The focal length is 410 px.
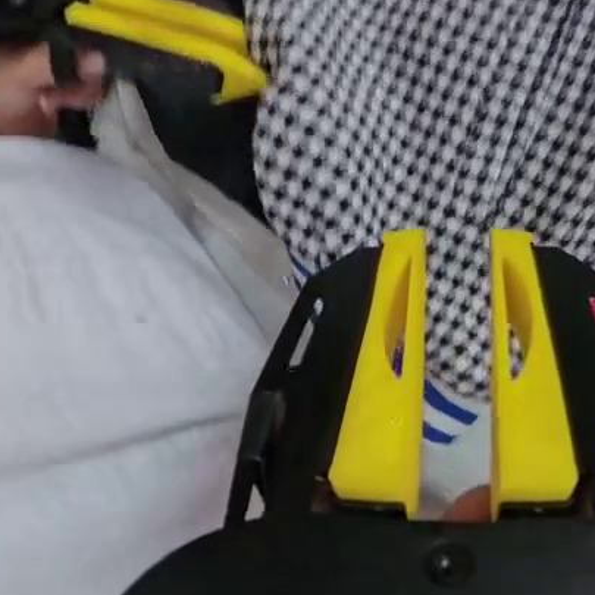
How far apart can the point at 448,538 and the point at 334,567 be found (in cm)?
1.6

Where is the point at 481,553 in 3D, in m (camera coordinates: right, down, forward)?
(0.021, 0.034, 0.045)

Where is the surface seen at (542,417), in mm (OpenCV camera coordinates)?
(41, 22, 62)

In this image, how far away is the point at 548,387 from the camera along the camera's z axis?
0.215ft

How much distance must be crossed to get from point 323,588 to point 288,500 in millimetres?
19

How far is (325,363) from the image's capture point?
0.09m

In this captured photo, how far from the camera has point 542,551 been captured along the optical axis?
4.2cm

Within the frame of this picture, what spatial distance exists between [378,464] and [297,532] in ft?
0.06

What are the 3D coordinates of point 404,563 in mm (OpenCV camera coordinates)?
(12, 35, 48)

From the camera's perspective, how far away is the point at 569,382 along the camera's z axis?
65mm

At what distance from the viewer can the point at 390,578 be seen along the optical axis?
47mm

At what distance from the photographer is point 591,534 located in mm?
41

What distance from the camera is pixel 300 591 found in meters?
0.05

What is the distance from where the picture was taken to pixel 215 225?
1.257 feet

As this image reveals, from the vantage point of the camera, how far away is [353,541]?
5.2cm
